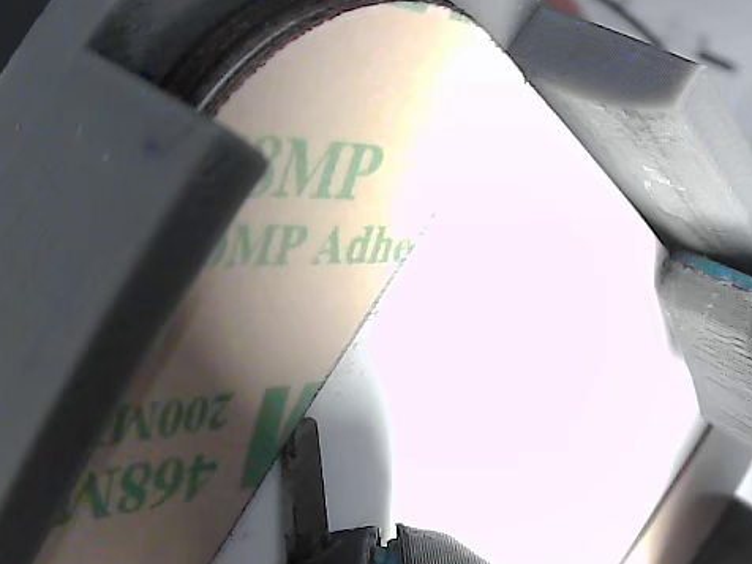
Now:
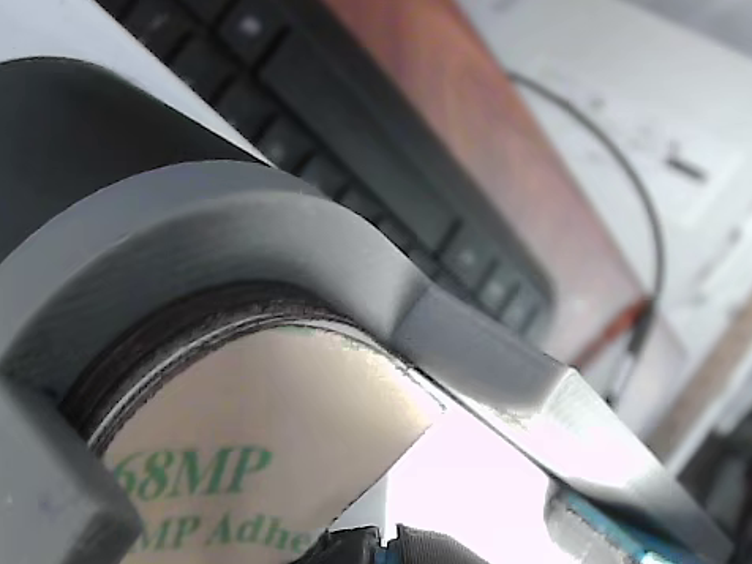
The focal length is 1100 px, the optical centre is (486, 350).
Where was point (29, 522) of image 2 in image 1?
[126, 173]
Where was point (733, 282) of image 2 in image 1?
out of view
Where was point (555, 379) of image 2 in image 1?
[687, 77]
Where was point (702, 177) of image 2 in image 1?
[733, 68]
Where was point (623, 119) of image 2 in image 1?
[650, 14]
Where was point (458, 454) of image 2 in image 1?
[575, 189]
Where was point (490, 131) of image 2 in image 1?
hidden
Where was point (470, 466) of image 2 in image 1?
[586, 207]
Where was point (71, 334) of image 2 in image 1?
[171, 10]
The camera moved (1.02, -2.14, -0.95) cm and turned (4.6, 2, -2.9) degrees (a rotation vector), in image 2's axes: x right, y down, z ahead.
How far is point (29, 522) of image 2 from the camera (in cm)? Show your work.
Match in image 1: (126, 173)
Lens distortion: too large to triangulate
Depth by eye ≈ 7.9 cm
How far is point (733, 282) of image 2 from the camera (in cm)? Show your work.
Match in image 1: out of view, so can't triangulate
Depth by eye ≈ 200.4 cm
